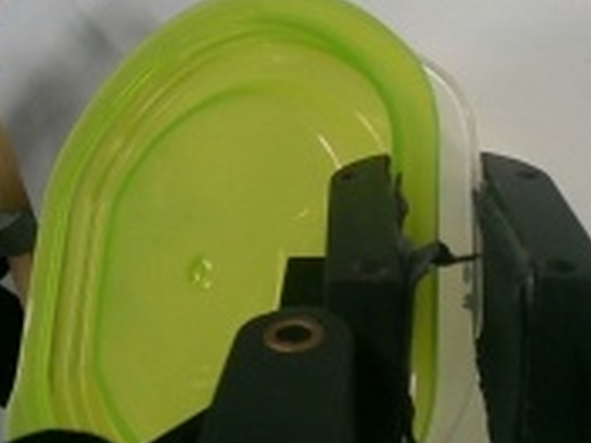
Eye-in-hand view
Please compare the point at column 511, row 373 and the point at column 579, row 103 and say which is nearer to the camera.
The point at column 511, row 373.
Can you tell how far the point at column 528, row 126 is from the camera?
Roughly 17 cm.
the depth at the point at column 575, row 180?
Roughly 16 cm.
Who's farther from the camera here, the point at column 525, row 228 or the point at column 28, row 38?
The point at column 28, row 38.
How far does the camera sit from the point at column 508, row 184?
Roughly 10 cm.
Not the pixel distance, the real one: how far is the point at column 28, row 38 from the point at column 575, row 180?
Roughly 30 cm.
